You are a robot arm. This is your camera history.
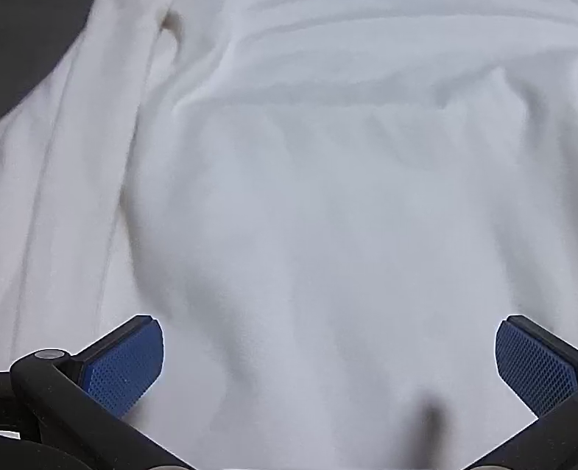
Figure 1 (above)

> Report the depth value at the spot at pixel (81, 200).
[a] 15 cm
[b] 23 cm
[b]
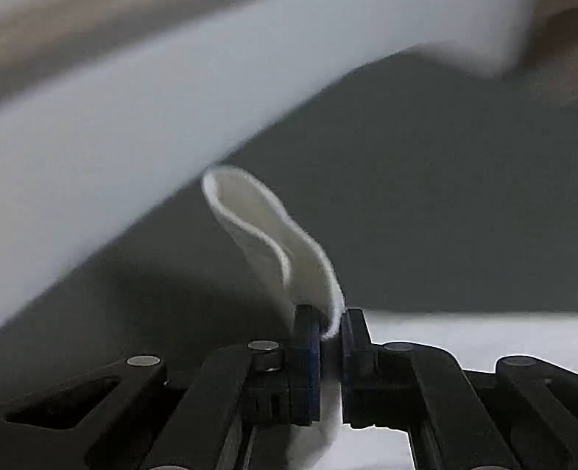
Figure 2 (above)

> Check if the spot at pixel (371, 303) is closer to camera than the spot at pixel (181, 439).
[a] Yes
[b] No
[b]
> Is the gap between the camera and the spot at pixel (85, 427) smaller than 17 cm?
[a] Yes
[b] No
[a]
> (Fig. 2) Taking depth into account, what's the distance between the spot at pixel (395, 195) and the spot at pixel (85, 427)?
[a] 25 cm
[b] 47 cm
[a]
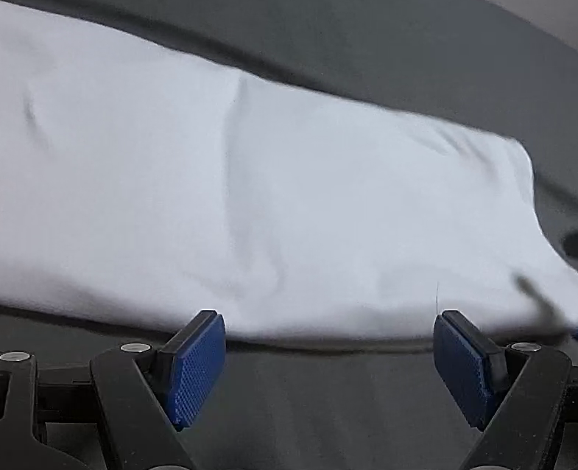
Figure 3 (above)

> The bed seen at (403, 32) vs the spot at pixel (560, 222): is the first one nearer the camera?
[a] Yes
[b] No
[b]
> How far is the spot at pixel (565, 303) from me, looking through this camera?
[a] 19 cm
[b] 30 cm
[b]
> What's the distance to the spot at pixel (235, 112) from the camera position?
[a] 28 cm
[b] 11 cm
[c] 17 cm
[a]
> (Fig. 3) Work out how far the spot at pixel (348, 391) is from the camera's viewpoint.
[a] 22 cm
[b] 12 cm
[a]
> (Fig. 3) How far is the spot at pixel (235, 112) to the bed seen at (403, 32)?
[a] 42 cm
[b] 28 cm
[b]
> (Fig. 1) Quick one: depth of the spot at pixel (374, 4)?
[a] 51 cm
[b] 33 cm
[b]
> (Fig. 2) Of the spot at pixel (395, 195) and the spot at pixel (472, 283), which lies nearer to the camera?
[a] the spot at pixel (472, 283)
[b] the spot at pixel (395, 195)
[a]
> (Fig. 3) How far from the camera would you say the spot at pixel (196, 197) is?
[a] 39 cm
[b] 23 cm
[b]
